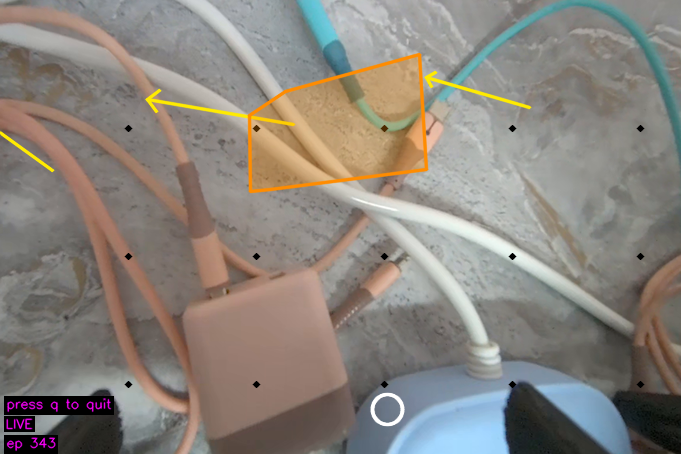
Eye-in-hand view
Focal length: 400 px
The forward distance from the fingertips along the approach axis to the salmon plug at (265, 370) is 1.5 centimetres.
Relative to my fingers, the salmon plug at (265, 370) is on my left.
